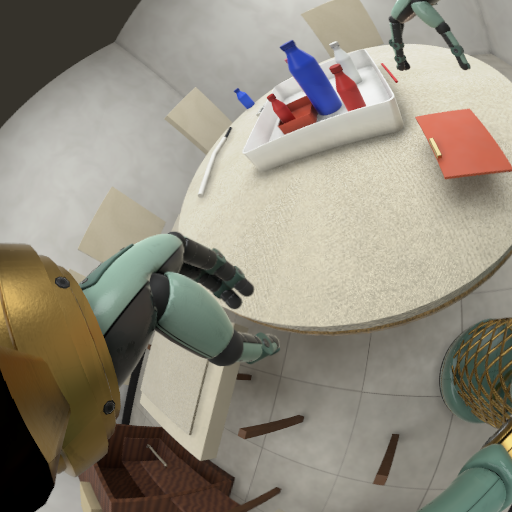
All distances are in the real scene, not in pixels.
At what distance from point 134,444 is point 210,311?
1.744m

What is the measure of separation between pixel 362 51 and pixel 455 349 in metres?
1.168

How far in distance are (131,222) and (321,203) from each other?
59.50 inches

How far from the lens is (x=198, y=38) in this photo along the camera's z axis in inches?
71.50

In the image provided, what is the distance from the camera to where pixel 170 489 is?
1.951 ft

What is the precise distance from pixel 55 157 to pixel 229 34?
247.3cm

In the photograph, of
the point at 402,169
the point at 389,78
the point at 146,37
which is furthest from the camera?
the point at 146,37

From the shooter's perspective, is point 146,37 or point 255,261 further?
point 146,37

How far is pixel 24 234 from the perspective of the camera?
1.237m

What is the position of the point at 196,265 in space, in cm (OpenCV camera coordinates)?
(-3.7, 0.6, 13.6)

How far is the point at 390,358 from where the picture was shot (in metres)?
0.787

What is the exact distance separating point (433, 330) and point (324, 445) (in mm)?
729

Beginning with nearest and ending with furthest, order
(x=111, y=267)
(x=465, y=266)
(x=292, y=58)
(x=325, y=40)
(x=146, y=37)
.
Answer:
(x=111, y=267)
(x=465, y=266)
(x=292, y=58)
(x=325, y=40)
(x=146, y=37)

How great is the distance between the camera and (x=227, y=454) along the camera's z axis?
38.65 inches

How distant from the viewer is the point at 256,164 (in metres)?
0.639

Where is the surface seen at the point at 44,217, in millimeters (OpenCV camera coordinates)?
(-2020, -368, 1408)

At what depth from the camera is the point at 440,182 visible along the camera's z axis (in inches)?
11.34

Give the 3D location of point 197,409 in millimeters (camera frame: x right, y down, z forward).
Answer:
(-216, 566, 662)

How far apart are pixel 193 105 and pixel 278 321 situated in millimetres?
1883

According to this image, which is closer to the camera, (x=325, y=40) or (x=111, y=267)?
(x=111, y=267)

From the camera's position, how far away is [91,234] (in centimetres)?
124.3

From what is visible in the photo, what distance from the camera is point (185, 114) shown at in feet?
4.794
